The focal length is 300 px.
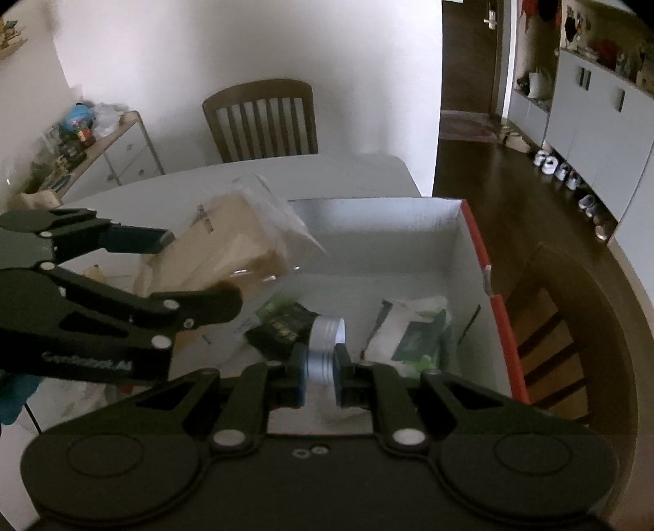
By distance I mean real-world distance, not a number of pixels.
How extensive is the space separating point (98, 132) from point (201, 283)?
53.98 inches

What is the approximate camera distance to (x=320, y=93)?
3.432 ft

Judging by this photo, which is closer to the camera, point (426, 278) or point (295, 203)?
point (295, 203)

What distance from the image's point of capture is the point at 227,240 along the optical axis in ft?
0.53

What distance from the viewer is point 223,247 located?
0.16 metres

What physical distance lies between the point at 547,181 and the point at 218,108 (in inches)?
86.42

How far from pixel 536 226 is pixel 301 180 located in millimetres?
1587

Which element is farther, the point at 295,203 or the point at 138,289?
the point at 295,203

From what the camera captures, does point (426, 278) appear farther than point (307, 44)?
No

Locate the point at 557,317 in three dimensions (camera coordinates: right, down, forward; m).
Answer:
(0.346, 0.056, 0.344)

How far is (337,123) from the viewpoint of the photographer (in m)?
1.15

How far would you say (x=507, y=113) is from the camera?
2185 mm

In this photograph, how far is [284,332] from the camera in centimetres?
28.7

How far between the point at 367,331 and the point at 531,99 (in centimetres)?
275.7

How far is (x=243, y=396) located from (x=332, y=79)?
48.29 inches

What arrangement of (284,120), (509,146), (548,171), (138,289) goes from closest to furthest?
(138,289), (284,120), (548,171), (509,146)

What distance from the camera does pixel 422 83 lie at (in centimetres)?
97.7

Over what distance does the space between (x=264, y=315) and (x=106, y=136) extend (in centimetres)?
127.2

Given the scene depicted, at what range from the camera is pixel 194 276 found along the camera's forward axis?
15.7cm

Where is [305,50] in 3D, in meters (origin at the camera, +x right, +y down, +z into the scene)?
(-0.060, -0.857, 0.900)

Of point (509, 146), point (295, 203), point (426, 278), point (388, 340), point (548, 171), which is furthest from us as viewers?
point (509, 146)

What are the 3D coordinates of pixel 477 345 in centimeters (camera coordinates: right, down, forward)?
(13.1, 5.6, 22.8)

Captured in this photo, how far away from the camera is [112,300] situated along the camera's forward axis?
0.318ft
